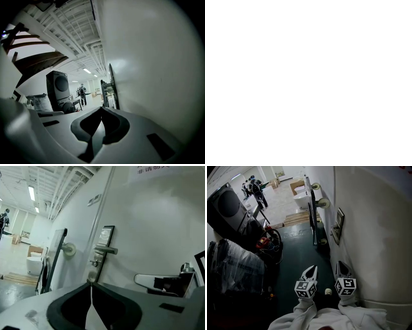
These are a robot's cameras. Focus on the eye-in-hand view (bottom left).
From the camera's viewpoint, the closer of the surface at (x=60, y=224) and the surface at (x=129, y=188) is the surface at (x=129, y=188).
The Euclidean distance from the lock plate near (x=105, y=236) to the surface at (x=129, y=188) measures 12 in.
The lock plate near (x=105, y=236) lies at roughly 15 in from the camera.
